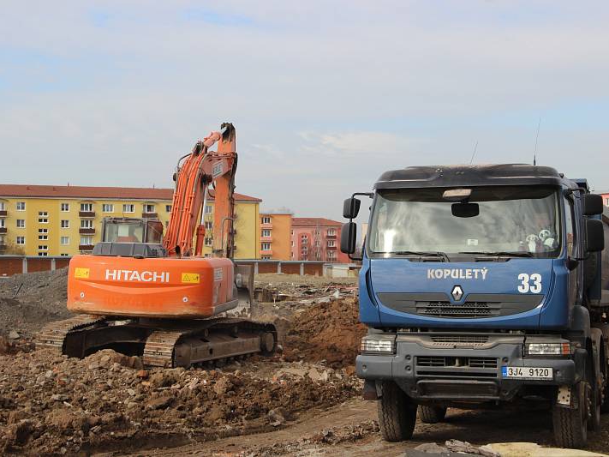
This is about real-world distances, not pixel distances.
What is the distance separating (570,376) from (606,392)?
3.61 meters

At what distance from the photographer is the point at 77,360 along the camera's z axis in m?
12.9

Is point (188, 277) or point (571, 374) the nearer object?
point (571, 374)

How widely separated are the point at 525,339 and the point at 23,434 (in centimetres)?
549

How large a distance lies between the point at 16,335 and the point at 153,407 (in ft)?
29.9

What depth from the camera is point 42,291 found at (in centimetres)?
2619

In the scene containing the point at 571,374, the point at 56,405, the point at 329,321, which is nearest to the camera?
the point at 571,374

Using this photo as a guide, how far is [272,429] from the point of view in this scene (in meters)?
10.3

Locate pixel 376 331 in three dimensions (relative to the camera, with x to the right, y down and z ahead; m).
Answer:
(0.77, 1.10, 8.51)

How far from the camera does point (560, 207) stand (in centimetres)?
815

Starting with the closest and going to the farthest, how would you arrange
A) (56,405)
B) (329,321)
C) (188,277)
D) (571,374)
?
(571,374)
(56,405)
(188,277)
(329,321)

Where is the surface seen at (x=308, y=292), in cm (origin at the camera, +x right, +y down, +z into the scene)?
(18, 266, 3297)

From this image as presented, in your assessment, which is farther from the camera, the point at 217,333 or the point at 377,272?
the point at 217,333

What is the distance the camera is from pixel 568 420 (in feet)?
27.0

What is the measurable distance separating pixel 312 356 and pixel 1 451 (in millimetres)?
8819

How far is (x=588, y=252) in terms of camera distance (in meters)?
8.60

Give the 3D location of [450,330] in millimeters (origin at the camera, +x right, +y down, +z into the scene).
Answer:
(1480, 1036, 8062)

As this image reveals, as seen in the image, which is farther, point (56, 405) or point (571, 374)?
point (56, 405)

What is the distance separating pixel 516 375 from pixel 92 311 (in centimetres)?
817

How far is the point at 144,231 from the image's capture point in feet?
52.5

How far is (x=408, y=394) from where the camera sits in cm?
826

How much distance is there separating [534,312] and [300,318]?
14398 millimetres

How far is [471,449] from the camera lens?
268 inches
